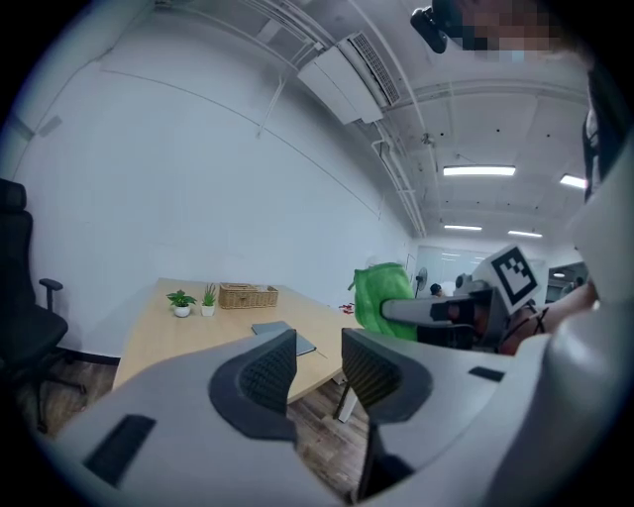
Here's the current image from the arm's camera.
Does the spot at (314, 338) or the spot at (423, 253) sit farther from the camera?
spot at (423, 253)
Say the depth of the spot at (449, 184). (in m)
2.75
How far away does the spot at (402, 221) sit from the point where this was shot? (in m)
3.84
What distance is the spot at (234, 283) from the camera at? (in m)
0.74
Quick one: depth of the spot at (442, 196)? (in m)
3.27
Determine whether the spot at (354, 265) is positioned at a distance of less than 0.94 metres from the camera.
nope
